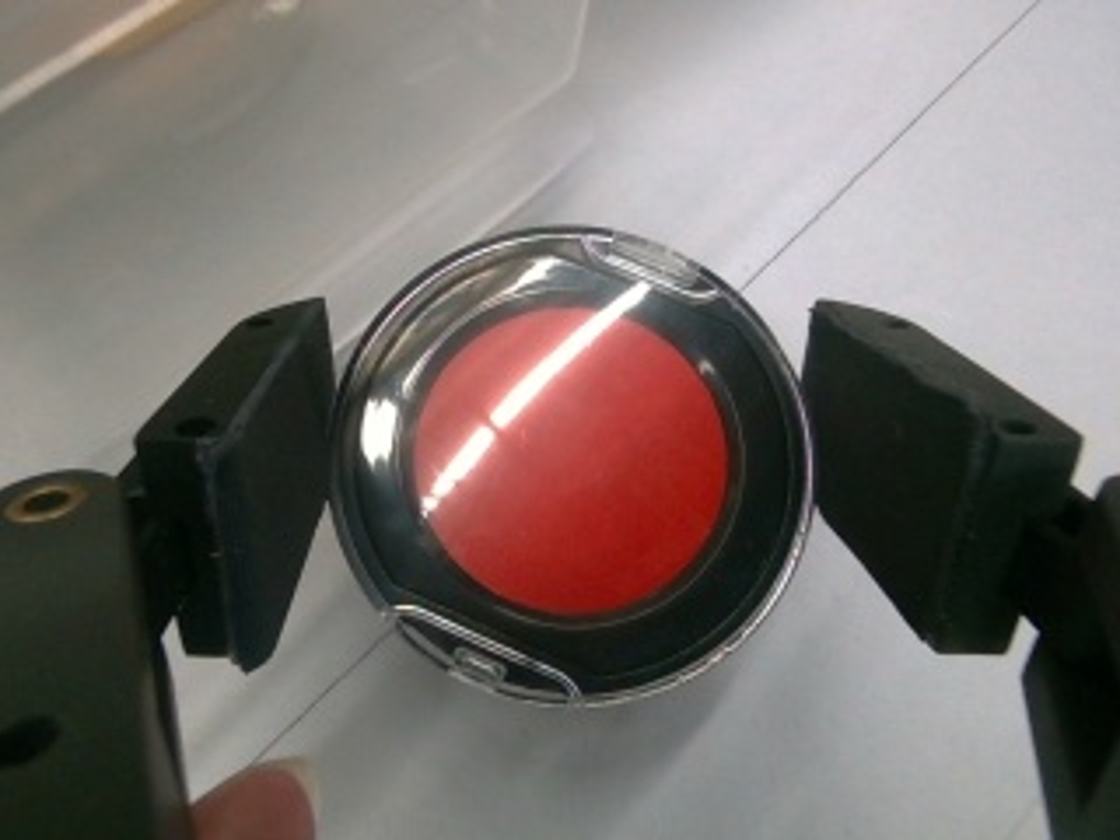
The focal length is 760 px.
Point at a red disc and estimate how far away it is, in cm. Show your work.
Pixel: (572, 453)
Opposite edges: (414, 462), (726, 462)
Apparent size = 726 - 414 = 312 px
Physical size: about 3.7 cm
Depth = focal length * physical size / apparent size = 760 * 3.7 / 312 = 9.0 cm
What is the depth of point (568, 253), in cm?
9.6
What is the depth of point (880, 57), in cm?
17.4
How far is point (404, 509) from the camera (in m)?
0.088
